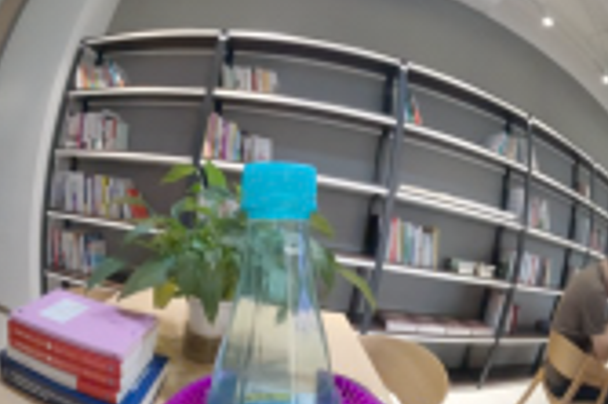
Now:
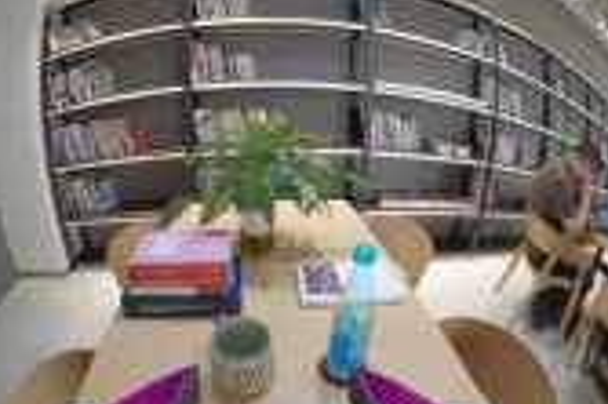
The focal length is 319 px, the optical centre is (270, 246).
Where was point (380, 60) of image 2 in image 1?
[407, 163]
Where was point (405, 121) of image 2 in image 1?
[427, 235]
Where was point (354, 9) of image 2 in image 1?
[387, 103]
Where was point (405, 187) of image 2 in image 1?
[418, 310]
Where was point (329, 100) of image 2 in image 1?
[346, 202]
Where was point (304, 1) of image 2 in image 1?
[335, 89]
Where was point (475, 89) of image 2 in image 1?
[503, 200]
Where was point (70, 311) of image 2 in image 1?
hidden
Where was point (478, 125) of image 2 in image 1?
[504, 241]
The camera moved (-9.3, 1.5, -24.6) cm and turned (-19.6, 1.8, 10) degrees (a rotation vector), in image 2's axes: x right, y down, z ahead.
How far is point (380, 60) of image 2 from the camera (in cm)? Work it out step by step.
Match in image 1: (407, 163)
Lens distortion: too large to triangulate
Estimated depth ≈ 187.0 cm
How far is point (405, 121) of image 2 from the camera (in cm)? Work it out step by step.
Match in image 1: (427, 235)
Lens distortion: too large to triangulate
Estimated depth ≈ 193.6 cm
